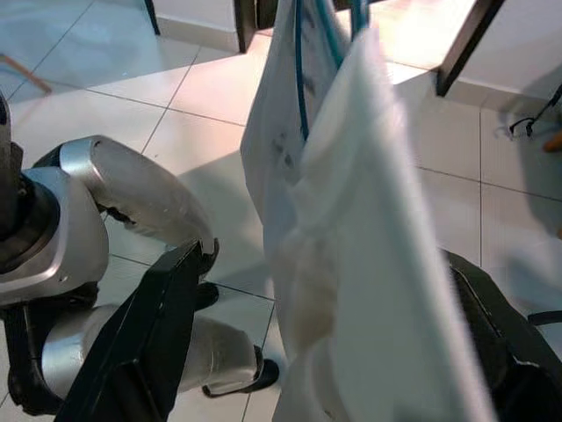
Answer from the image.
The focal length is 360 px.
Input: Which has the larger distance to the camera, the spot at pixel (150, 358) or the spot at pixel (180, 235)?
Output: The spot at pixel (180, 235)
Input: what is distance of the spot at pixel (454, 44) to the camera
Output: Approx. 111.8 centimeters
Input: whats closer to the camera the spot at pixel (213, 339) or the spot at pixel (165, 101)
Output: The spot at pixel (213, 339)
